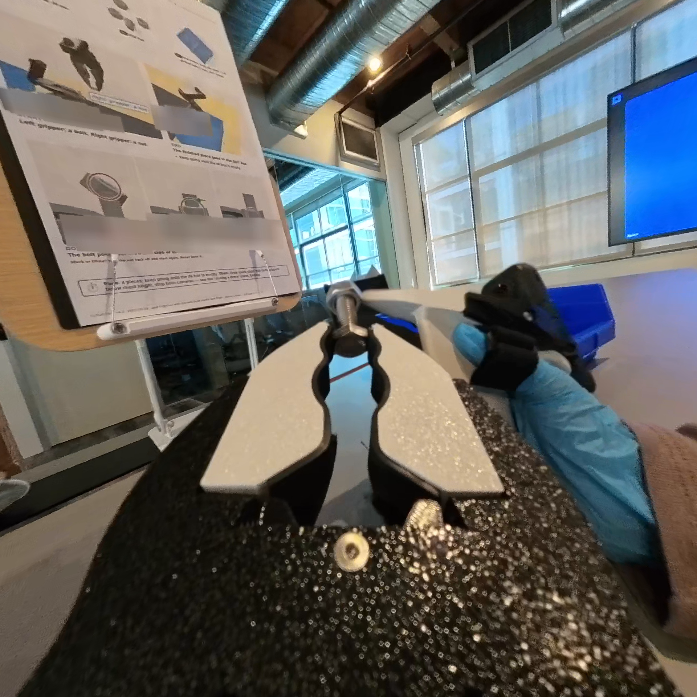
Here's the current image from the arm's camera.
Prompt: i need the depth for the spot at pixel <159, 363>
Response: 11.1 feet

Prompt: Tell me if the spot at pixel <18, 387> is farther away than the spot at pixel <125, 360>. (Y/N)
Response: N

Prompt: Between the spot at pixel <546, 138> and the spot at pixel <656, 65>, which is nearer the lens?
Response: the spot at pixel <656, 65>

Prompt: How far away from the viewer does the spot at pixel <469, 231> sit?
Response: 13.1 feet

